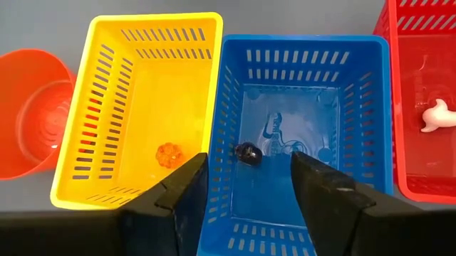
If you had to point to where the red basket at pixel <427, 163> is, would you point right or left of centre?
right
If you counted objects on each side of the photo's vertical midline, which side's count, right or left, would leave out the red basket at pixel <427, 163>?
left
